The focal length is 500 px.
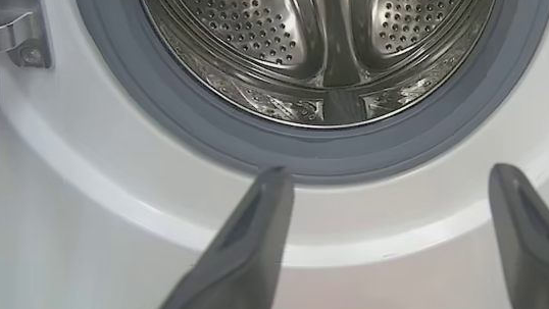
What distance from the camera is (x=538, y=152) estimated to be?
0.389 m

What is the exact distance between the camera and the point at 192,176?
43.2cm

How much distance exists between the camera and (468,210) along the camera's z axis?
1.382ft

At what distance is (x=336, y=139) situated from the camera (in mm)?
413

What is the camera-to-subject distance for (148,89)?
1.292 ft

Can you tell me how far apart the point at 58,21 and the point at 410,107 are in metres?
0.266

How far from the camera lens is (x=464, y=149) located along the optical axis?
401mm

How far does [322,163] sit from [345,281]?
4.88 inches

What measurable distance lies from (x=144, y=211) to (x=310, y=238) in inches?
5.63

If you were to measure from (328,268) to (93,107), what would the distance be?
9.25 inches

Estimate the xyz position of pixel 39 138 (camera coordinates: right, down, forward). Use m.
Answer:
(-0.173, -0.013, 0.419)

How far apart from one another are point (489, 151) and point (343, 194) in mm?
131

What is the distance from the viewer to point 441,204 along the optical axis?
42.4cm

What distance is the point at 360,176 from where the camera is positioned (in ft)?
1.369

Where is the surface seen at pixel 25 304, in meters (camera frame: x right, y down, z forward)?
(-0.219, 0.134, 0.503)

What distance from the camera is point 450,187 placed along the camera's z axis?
416 mm

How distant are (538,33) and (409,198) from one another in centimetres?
17.5

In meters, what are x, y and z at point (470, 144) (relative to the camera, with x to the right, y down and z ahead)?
(0.165, -0.008, 0.399)
